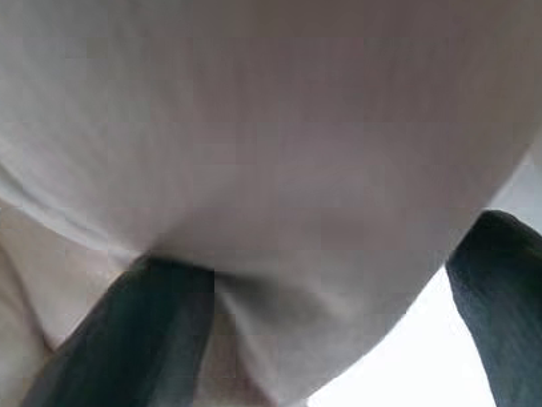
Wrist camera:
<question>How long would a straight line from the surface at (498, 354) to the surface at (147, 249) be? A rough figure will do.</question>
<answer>52 millimetres.</answer>
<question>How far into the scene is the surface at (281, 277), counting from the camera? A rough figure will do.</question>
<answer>78 millimetres.</answer>
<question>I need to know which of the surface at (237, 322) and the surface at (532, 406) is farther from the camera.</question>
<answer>The surface at (237, 322).</answer>
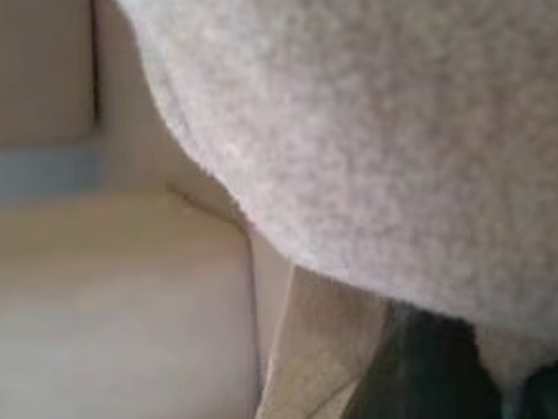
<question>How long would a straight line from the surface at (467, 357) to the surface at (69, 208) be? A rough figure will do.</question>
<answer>866 millimetres.</answer>
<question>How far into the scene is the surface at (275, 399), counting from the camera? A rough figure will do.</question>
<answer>110 millimetres.</answer>
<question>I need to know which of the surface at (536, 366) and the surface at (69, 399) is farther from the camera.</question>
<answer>The surface at (69, 399).</answer>
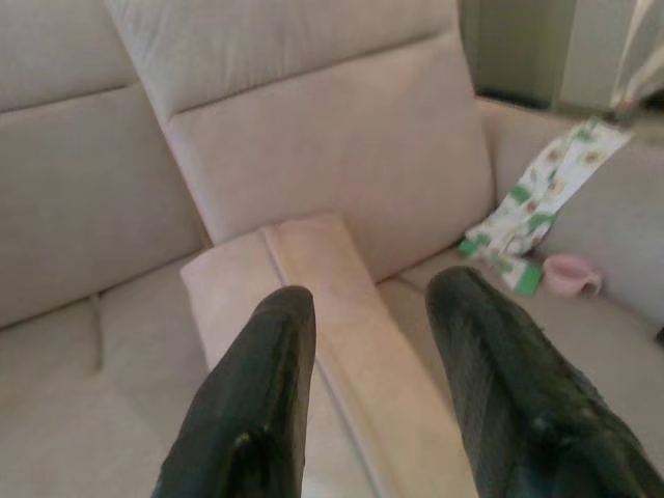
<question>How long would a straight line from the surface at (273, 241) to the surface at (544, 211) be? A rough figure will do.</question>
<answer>524 millimetres.</answer>
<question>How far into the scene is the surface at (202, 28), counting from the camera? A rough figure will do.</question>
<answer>584 millimetres.</answer>
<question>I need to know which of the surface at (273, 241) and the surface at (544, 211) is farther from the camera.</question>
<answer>The surface at (544, 211).</answer>
